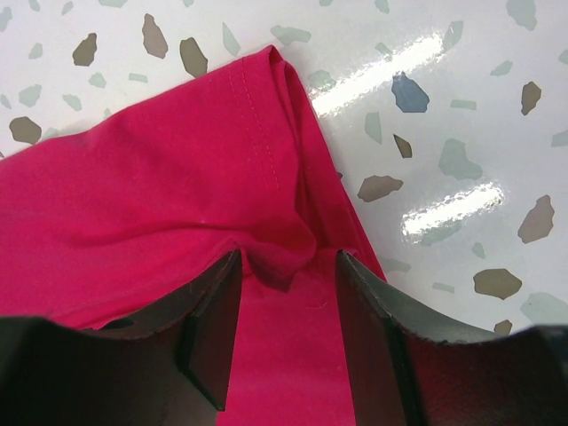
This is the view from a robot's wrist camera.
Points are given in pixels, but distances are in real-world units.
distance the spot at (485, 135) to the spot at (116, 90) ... 18.2 centimeters
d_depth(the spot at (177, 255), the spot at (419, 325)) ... 11.5 centimeters
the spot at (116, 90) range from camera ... 18.1 centimeters
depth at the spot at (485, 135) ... 15.2 centimeters
